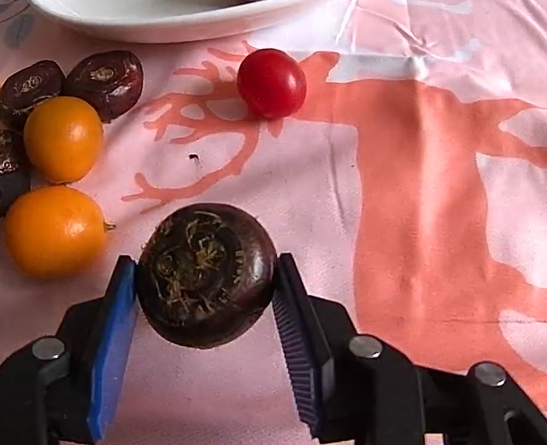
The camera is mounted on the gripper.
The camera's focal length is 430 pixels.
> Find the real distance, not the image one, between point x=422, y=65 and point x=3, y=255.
215 mm
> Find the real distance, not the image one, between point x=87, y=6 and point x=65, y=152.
135 mm
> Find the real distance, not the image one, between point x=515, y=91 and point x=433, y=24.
62 mm
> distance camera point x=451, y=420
74 mm
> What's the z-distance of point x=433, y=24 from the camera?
211 mm
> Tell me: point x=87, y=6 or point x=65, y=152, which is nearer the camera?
point x=65, y=152
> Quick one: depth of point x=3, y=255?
159 mm
